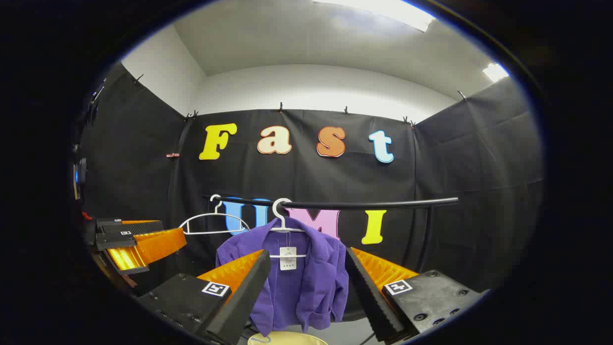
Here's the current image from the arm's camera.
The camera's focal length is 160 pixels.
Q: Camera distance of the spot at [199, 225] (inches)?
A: 32.7 in from the camera.
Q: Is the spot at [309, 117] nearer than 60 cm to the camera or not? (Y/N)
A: N
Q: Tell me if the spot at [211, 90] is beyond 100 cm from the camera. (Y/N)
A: Y
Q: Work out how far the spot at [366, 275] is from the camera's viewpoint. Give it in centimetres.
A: I'd say 8.5 cm.
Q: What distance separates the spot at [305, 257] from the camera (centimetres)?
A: 39.8 cm.
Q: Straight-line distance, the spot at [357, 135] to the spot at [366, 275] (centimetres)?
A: That's roughly 111.3 cm.
